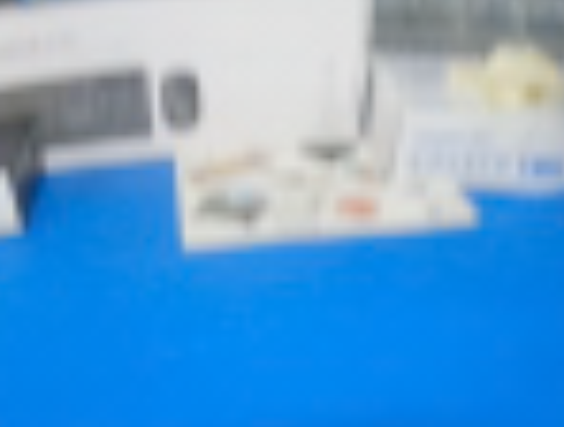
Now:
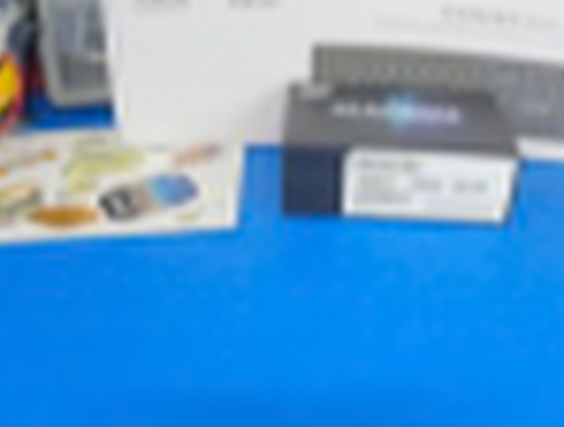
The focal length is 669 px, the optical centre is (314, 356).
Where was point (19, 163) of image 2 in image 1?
out of view
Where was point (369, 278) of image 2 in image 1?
out of view
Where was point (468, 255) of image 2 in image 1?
out of view
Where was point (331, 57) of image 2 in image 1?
out of view
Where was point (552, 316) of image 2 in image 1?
[19, 305]
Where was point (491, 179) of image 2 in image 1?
out of view
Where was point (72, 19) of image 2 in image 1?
out of view
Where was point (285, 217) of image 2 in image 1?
out of view
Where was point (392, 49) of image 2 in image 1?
out of view
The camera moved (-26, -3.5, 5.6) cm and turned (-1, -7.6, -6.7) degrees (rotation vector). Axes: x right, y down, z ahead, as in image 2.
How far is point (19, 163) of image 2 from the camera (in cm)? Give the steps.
Same point in image 1: out of view, so can't triangulate
Depth ≈ 46.8 cm
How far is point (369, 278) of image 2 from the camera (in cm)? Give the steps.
Same point in image 1: out of view, so can't triangulate
Depth ≈ 37.6 cm
